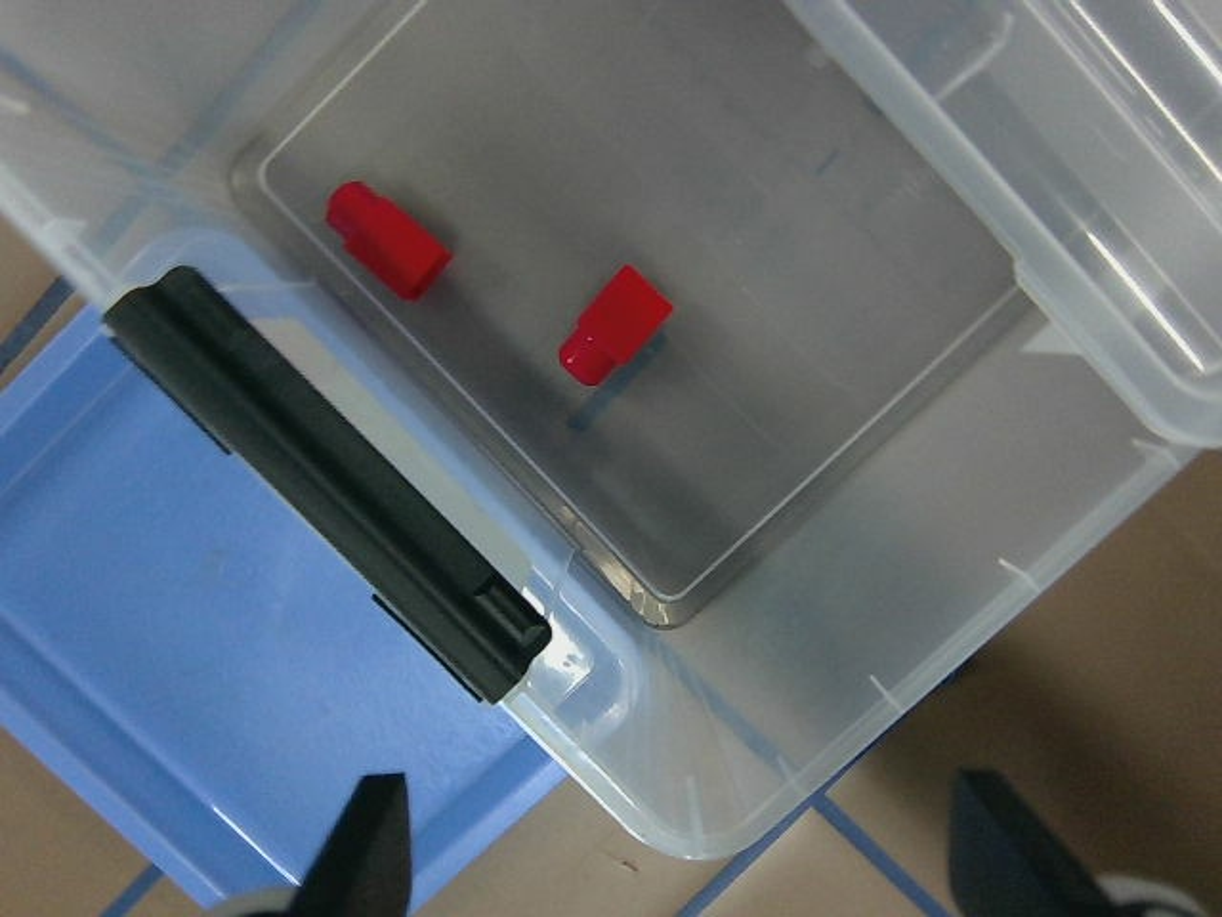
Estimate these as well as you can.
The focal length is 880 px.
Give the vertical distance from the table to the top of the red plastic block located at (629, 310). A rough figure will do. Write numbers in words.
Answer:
Four centimetres.
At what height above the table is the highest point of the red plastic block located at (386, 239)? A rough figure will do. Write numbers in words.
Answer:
Four centimetres.
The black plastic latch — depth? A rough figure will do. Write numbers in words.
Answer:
Twenty-nine centimetres.
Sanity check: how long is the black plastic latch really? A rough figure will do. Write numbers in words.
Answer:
Eighteen centimetres.
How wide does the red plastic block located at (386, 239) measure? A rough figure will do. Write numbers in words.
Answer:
Three centimetres.
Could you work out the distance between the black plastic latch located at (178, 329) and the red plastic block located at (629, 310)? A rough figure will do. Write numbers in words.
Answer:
Twenty centimetres.
